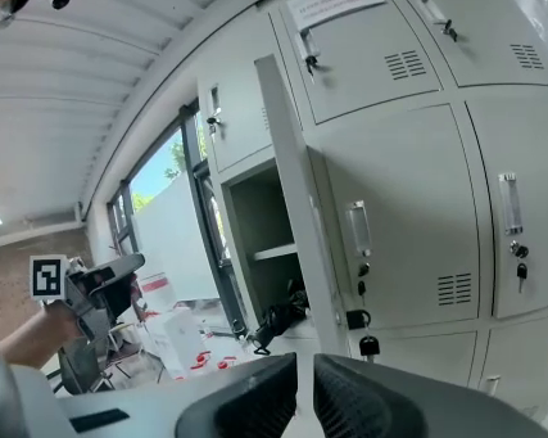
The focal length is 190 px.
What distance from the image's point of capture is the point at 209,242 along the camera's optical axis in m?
1.70

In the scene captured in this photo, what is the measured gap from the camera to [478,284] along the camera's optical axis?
24.4 centimetres

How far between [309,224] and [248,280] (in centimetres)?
43.7

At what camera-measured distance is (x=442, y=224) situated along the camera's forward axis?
0.29m

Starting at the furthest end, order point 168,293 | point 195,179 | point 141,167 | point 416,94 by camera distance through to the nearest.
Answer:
point 141,167
point 195,179
point 168,293
point 416,94

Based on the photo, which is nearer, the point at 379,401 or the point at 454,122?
the point at 379,401

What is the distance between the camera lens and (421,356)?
29.2 cm

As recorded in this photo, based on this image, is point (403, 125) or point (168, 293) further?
point (168, 293)

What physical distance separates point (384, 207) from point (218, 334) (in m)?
2.08

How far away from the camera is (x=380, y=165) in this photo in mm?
349

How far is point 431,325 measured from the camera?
0.29 metres

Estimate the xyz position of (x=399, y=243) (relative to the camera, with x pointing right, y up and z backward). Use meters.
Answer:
(0.245, -0.040, -0.331)

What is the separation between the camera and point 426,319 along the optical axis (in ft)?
0.97

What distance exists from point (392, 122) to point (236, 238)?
1.565ft

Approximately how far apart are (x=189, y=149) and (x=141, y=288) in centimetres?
125.3

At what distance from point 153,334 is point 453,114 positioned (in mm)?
2078

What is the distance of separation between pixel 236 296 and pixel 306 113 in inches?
66.71

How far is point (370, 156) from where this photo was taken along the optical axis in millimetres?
359

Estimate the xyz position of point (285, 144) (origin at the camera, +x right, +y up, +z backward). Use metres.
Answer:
(0.009, 0.069, -0.179)

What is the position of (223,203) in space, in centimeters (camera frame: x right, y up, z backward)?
(-14.4, 4.6, -56.6)

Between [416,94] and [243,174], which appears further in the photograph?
[243,174]

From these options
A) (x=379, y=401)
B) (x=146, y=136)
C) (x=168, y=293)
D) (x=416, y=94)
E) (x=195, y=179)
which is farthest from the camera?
(x=146, y=136)

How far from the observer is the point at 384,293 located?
0.34 metres
